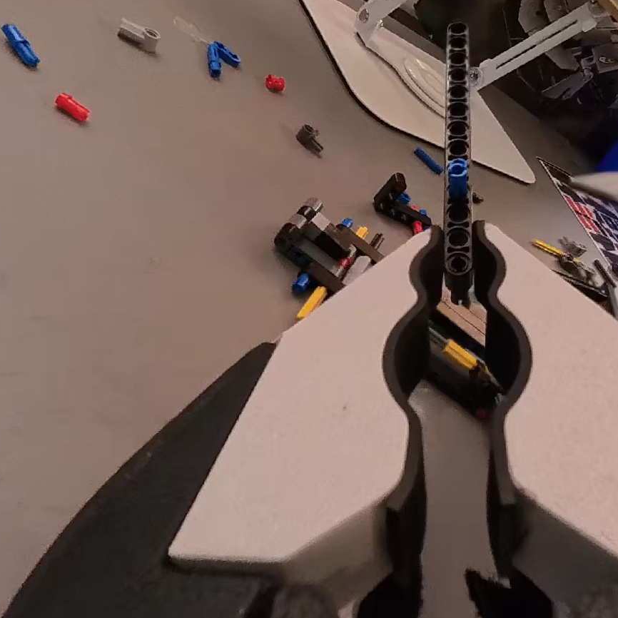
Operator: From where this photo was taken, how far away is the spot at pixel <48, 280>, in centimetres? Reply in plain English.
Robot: In this image, the depth of the spot at pixel <48, 280> is roughly 18.8 centimetres.
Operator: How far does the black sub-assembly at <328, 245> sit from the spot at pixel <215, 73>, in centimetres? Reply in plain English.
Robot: The spot at pixel <215, 73> and the black sub-assembly at <328, 245> sit about 12.1 centimetres from each other.
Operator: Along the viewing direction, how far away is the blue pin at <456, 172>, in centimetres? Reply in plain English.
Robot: Along the camera's viewing axis, the blue pin at <456, 172> is 15.2 centimetres out.
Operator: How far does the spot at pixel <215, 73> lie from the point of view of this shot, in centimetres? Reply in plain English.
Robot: From the lens, the spot at pixel <215, 73> is about 30.6 centimetres away.
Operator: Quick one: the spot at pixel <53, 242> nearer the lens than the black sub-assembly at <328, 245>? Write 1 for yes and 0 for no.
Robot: 1
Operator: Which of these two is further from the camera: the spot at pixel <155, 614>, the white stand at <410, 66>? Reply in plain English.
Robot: Seen from the camera, of the spot at pixel <155, 614> and the white stand at <410, 66> the further one is the white stand at <410, 66>.
